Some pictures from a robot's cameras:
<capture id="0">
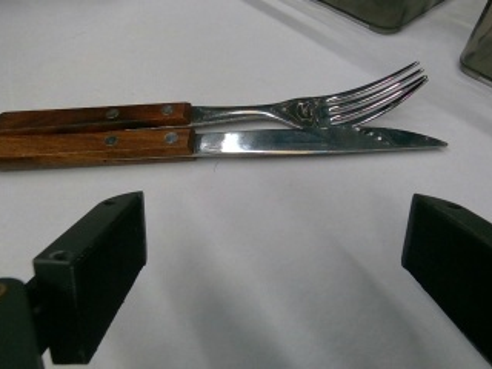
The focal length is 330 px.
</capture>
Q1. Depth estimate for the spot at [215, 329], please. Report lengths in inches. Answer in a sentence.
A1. The spot at [215, 329] lies at roughly 4.2 inches from the camera.

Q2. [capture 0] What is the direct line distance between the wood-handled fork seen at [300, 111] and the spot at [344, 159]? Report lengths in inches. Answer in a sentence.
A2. The Euclidean distance from the wood-handled fork seen at [300, 111] to the spot at [344, 159] measures 1.2 inches.

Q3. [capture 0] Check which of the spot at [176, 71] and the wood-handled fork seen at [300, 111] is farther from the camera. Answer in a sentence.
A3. In terms of distance to the camera, between the spot at [176, 71] and the wood-handled fork seen at [300, 111] the larger belongs to the spot at [176, 71].

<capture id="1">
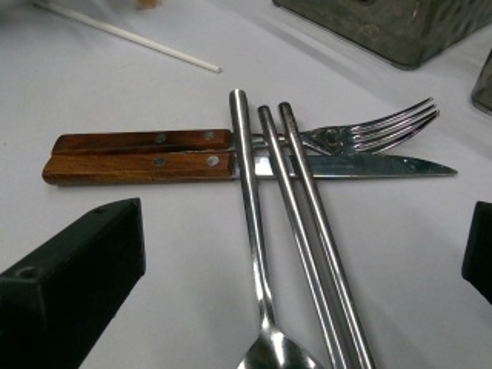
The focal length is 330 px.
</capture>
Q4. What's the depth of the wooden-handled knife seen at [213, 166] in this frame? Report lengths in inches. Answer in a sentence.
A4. The wooden-handled knife seen at [213, 166] lies at roughly 6.4 inches from the camera.

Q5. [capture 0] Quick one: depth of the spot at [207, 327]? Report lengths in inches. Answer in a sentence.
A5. The spot at [207, 327] is at a depth of 4.2 inches.

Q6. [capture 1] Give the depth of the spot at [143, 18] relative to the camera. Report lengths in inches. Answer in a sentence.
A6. Along the camera's viewing axis, the spot at [143, 18] is 11.8 inches out.

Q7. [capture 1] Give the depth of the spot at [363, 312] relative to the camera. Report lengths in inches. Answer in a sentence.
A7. Seen from the camera, the spot at [363, 312] lies at a depth of 4.8 inches.

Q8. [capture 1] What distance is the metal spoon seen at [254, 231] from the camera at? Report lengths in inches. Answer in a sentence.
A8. From the lens, the metal spoon seen at [254, 231] is about 5.7 inches away.

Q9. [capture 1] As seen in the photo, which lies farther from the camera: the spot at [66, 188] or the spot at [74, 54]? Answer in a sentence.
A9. Of the spot at [66, 188] and the spot at [74, 54], the more remote from the camera is the spot at [74, 54].

